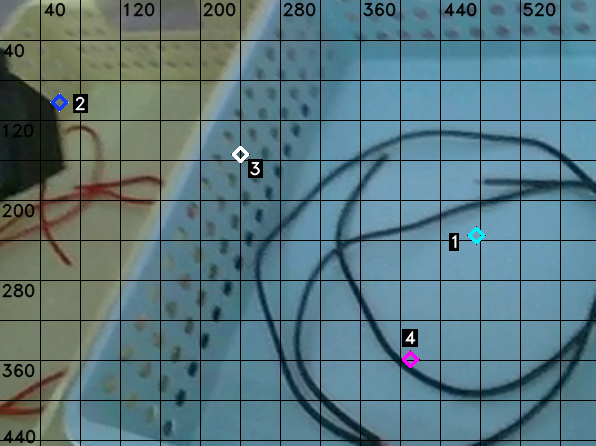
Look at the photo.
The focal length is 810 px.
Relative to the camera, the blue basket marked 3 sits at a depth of 42.5 cm.
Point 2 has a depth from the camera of 58.0 cm.
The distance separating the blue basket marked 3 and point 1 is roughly 12.8 cm.
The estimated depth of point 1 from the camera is 40.2 cm.
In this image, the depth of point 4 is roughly 37.8 cm.
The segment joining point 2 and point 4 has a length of 33.6 cm.
